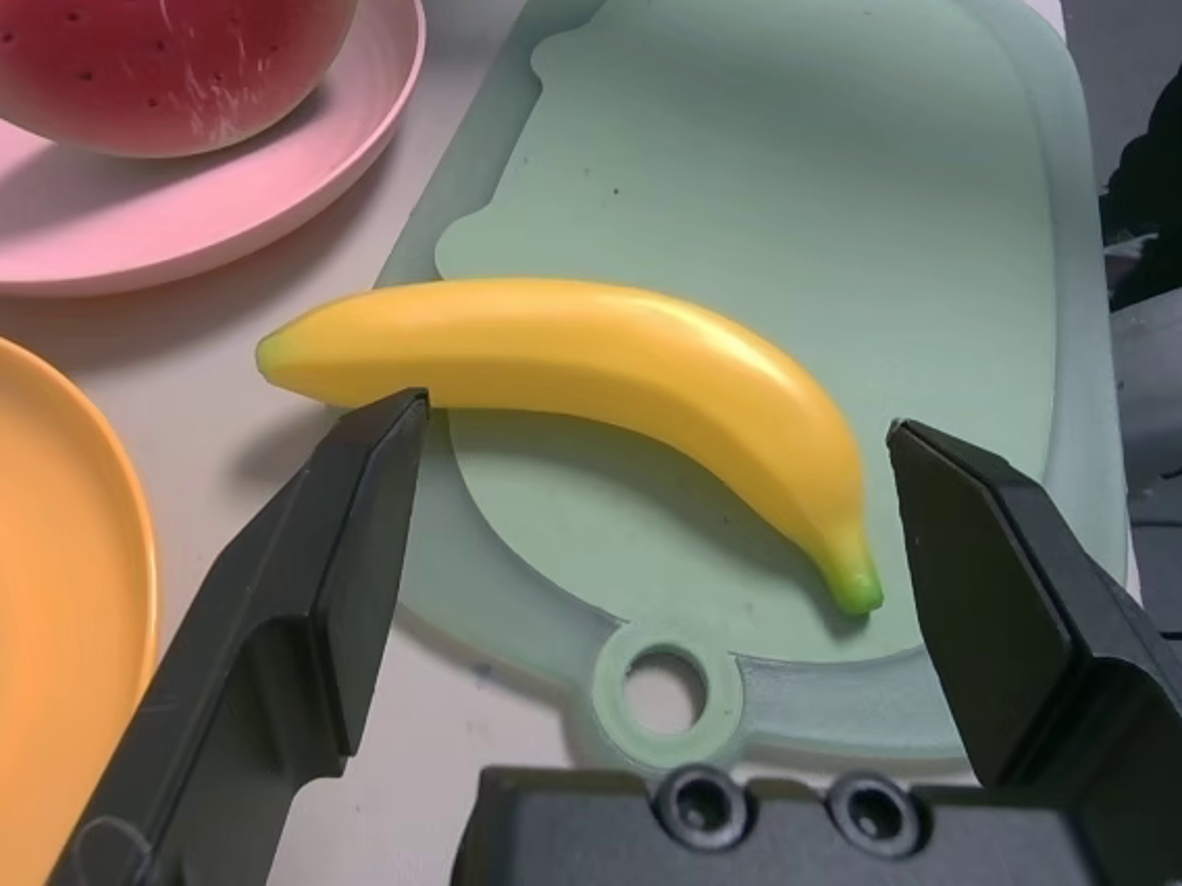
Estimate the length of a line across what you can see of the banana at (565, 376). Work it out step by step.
Actual span ≈ 13.0 cm
Opposite edges: (361, 295), (862, 495)
Span in pixels = sqrt((862 - 361)^2 + (495 - 295)^2) = 539 px
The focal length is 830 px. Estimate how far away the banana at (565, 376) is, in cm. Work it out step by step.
Distance from the camera = focal length * actual span / span in pixels = 830 * 13.0 / 539 = 20.0 cm
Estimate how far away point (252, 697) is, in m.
0.077
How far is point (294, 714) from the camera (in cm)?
8.4
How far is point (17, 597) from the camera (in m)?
0.189
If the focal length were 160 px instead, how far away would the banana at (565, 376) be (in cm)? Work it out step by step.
Distance from the camera = focal length * actual span / span in pixels = 160 * 13.0 / 539 = 3.9 cm
